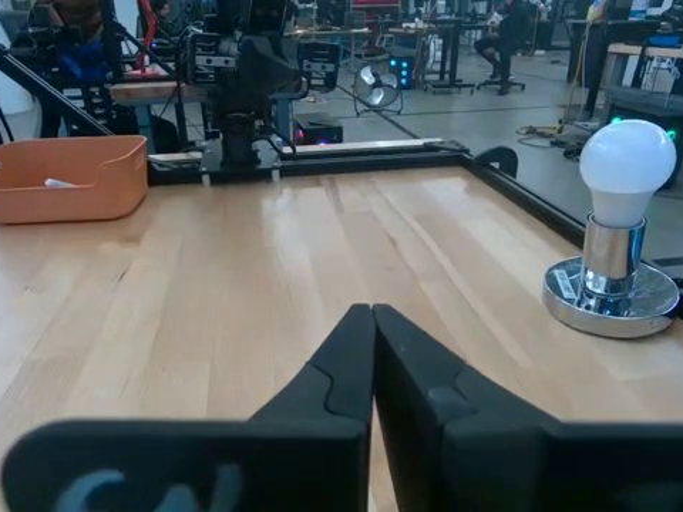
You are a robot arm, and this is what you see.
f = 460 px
Which one's further back, the point at x=160, y=302 or the point at x=228, y=401? Answer in a sentence.
In terms of distance to the camera, between the point at x=160, y=302 and the point at x=228, y=401 the larger belongs to the point at x=160, y=302.
Is the point at x=552, y=68 less than 3000 millimetres away from where the picture was taken? Write 1 for yes and 0 for no.
0
depth of the point at x=626, y=68 relative to the point at x=436, y=248, how much more
I need it in mm. Answer in a sentence.
Compared with the point at x=436, y=248, the point at x=626, y=68 is farther from the lens by 2759 millimetres.
Which is the more distant of the point at x=535, y=252 and the point at x=3, y=77? Answer in a sentence.
Between the point at x=535, y=252 and the point at x=3, y=77, the object deeper in the scene is the point at x=3, y=77.
